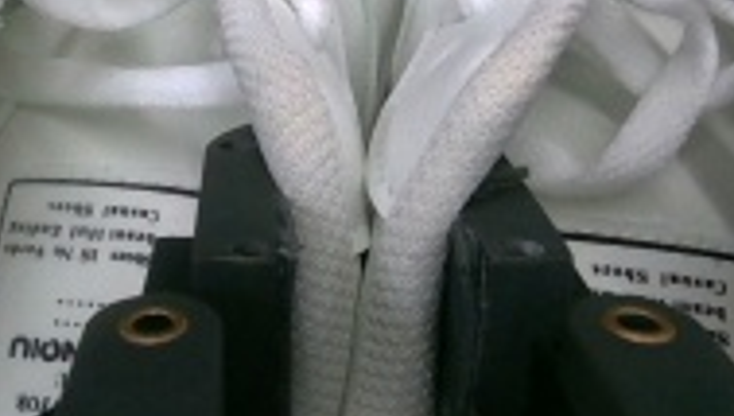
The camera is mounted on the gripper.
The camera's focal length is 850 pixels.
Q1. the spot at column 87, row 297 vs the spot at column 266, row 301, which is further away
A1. The spot at column 87, row 297 is more distant.

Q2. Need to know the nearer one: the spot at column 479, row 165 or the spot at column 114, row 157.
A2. That's the spot at column 479, row 165.

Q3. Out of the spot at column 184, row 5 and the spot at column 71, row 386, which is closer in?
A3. The spot at column 71, row 386 is the nearer one.

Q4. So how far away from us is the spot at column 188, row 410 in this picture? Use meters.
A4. Estimated at 0.061 m.

